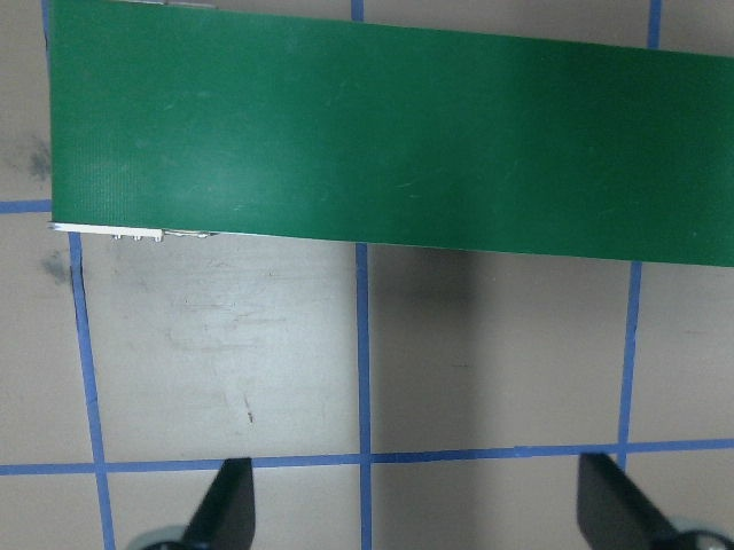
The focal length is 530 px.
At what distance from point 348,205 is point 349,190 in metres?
0.010

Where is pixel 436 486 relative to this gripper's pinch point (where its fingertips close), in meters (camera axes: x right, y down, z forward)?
(0.048, 0.140, 0.334)

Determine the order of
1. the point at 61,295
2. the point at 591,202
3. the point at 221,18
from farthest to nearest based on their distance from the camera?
the point at 61,295, the point at 591,202, the point at 221,18

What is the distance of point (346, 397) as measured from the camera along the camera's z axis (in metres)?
0.476

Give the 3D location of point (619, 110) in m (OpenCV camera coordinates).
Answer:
(0.177, -0.117, 0.378)

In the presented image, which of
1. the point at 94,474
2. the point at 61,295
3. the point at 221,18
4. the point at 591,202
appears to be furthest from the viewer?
the point at 94,474

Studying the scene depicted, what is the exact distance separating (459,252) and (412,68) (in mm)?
161

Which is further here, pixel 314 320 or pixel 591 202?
pixel 314 320

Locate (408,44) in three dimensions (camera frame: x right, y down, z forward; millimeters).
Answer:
(25, -158, 363)

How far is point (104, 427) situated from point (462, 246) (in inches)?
13.93

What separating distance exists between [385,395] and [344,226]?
0.587ft

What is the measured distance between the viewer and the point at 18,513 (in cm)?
48.4

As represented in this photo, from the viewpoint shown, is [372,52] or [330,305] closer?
[372,52]

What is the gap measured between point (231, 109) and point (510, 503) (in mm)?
424

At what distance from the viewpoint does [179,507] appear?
0.488 metres

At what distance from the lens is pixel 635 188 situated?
385 millimetres

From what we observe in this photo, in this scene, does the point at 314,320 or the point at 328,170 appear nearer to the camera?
the point at 328,170

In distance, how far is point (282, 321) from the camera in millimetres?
462

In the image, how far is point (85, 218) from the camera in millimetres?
367

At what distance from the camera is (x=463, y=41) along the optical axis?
365mm

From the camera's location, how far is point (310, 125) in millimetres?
368

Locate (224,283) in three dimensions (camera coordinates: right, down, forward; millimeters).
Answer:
(-127, 8, 455)

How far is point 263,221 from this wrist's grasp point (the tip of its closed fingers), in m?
0.249

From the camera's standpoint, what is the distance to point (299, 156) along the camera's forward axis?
37.0 centimetres

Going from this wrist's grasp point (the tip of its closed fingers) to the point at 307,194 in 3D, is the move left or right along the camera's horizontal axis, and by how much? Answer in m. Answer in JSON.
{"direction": "left", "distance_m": 0.057}

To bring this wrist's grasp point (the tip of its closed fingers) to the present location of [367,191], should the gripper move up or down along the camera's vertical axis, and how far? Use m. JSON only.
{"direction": "up", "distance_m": 0.117}

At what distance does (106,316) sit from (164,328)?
5.0cm
